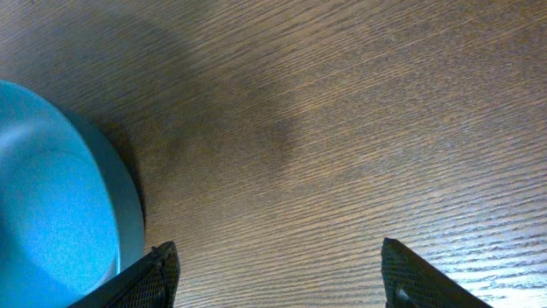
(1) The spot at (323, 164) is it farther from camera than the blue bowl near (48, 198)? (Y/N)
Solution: N
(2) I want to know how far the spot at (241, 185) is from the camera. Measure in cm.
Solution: 18.4 centimeters
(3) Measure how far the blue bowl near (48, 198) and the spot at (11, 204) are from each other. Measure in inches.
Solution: 1.5 inches
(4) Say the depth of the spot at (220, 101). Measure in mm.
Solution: 186 millimeters
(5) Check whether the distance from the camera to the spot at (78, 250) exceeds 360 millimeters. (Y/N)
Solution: N
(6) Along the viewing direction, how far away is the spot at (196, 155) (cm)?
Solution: 19.0 centimeters
